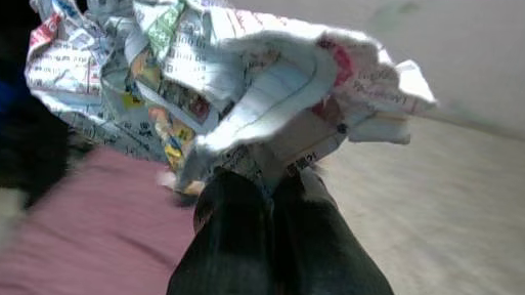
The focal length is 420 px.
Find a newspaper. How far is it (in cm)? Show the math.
Location: (172, 76)
Edge pixels: (192, 181), (246, 10)
Size in pixels = √((246 − 192)² + (181 − 10)²) = 179 px
Actual size ≈ 3.4 cm
Distance from the camera = focal length × actual size / size in pixels = 420 × 3.4 / 179 = 8.0 cm
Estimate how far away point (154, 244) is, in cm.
55.4
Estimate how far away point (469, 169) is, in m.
0.940
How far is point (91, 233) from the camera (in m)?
0.558
